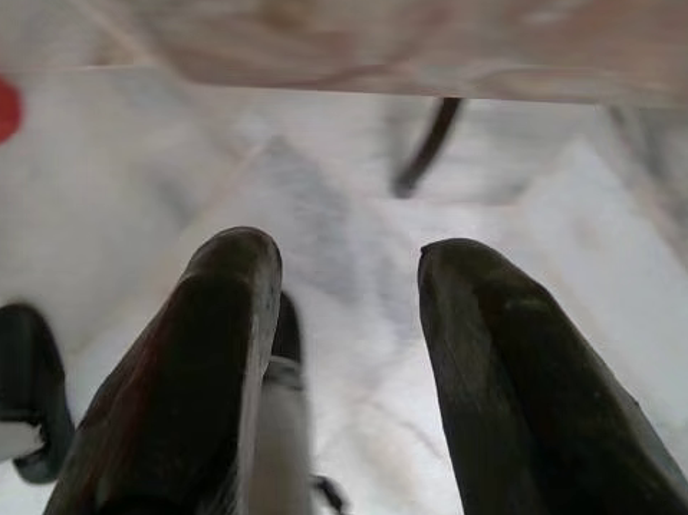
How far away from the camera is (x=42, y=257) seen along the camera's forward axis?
0.63 metres

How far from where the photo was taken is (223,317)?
0.07 m

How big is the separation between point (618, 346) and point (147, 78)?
60.8 centimetres

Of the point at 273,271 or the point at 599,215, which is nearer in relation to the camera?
the point at 273,271

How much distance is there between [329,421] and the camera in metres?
0.66

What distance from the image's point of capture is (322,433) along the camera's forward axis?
66.0cm

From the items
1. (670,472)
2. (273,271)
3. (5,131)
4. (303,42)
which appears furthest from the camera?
(5,131)

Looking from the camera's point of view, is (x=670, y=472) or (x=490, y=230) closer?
(x=670, y=472)

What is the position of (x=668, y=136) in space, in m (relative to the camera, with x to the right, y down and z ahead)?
(0.363, -0.136, 0.656)

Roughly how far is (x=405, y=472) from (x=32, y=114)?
0.58 metres

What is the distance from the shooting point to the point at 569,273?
663mm

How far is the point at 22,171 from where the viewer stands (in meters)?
0.62

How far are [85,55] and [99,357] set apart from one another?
33.8 centimetres

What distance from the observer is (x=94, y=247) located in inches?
24.84

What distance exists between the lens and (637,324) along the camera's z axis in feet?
2.21

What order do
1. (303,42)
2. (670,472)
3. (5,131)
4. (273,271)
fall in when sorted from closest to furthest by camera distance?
(670,472), (273,271), (303,42), (5,131)

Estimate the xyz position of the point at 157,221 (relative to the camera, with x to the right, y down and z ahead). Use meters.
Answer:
(-0.208, -0.040, 0.633)

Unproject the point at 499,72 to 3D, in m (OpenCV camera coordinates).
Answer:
(0.081, -0.098, 0.303)

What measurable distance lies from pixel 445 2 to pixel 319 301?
45.4 centimetres

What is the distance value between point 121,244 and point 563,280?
0.49 metres

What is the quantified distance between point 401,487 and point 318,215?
318 mm

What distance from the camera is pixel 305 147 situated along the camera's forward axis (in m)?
0.63
